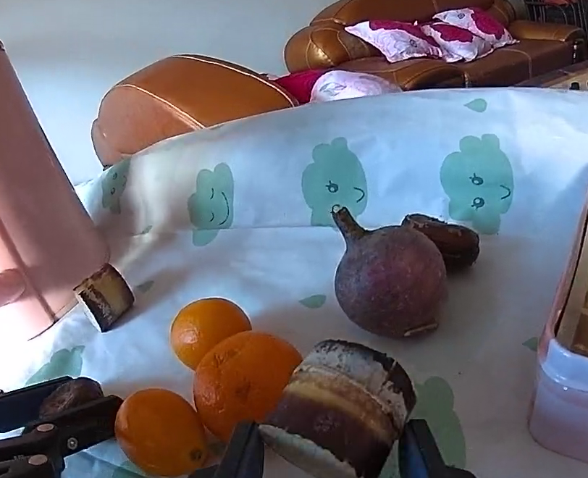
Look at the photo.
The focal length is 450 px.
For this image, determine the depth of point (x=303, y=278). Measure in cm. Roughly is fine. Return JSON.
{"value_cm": 25}
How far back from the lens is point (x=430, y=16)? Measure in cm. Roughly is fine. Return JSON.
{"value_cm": 260}
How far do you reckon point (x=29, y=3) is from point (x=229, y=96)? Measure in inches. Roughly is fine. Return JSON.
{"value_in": 58}
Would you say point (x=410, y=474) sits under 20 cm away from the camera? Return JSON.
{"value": true}
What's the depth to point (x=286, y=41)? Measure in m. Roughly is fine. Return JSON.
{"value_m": 2.54}
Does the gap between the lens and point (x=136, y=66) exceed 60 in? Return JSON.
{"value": true}
